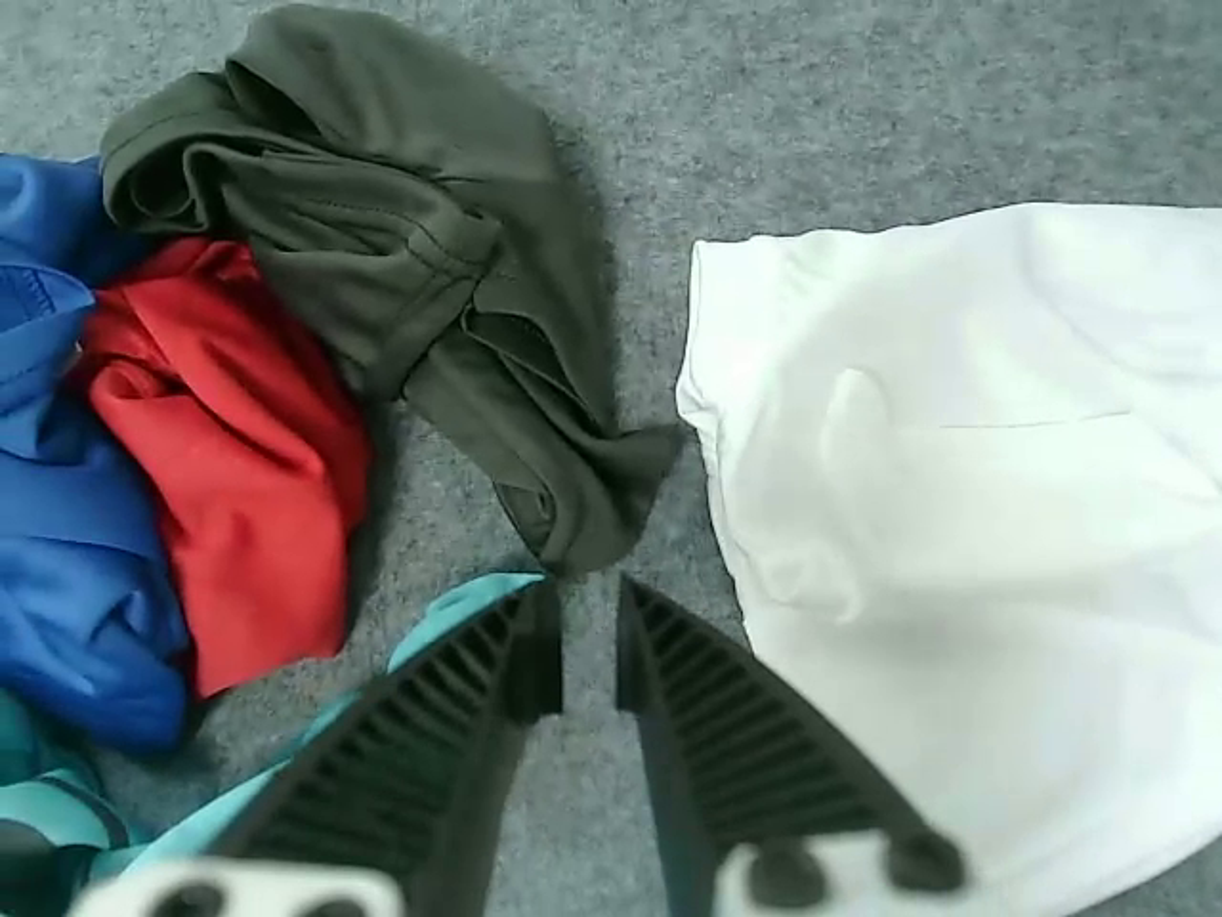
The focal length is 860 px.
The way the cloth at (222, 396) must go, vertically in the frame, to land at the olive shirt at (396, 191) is up.
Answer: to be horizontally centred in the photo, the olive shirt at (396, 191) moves right.
